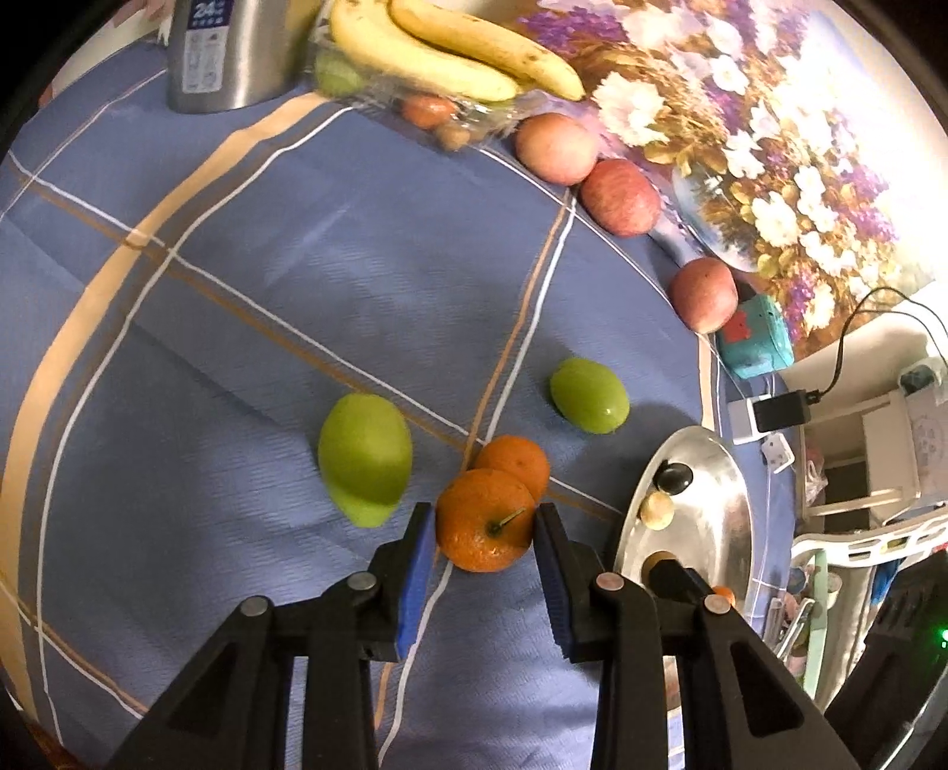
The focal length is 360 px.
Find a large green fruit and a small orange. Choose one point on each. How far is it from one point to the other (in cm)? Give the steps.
Large green fruit: at (363, 453), depth ~ 12.6 cm
Small orange: at (485, 509), depth ~ 11.2 cm
Gap in the image plane ~ 4.7 cm
Depth gap = 12.6 - 11.2 = 1.4 cm
Distance = sqrt(gap in the image plane**2 + depth gap**2) = sqrt(4.7**2 + 1.4**2) = 4.9 cm
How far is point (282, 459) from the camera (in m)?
0.138
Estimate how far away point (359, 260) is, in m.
0.172
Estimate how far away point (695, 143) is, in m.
0.231
